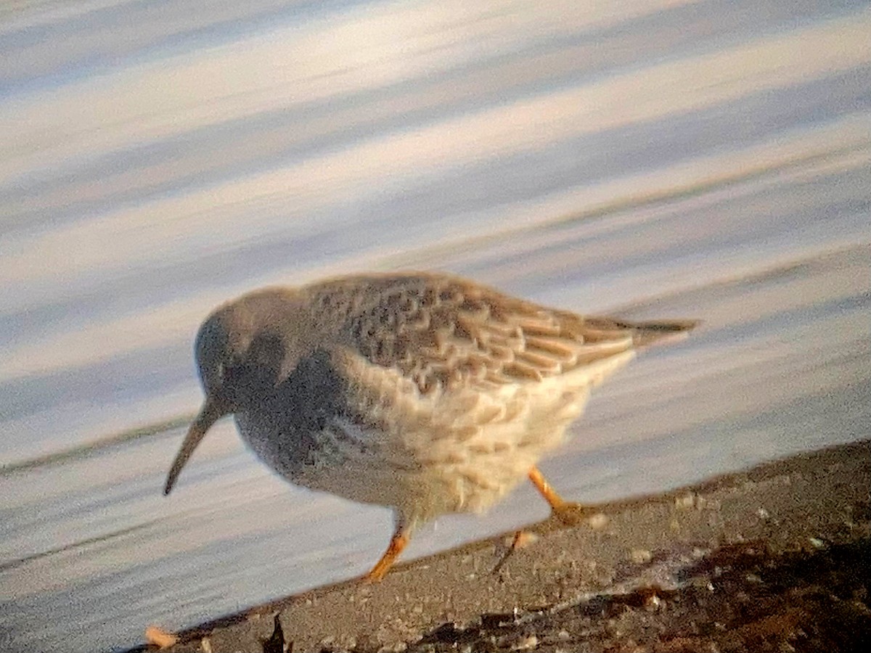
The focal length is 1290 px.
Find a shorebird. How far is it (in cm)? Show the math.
Position in the image: (403, 390)
Opposite edges: (207, 390), (691, 325)
Span in the image = √((691 - 207)² + (390 - 325)²) = 488 px
Physical span ≈ 16.8 cm
Distance = focal length · physical span / span in the image = 1290 · 16.8 / 488 = 44.4 cm
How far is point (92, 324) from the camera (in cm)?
43.3
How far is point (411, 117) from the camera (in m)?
0.419
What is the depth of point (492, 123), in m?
0.423
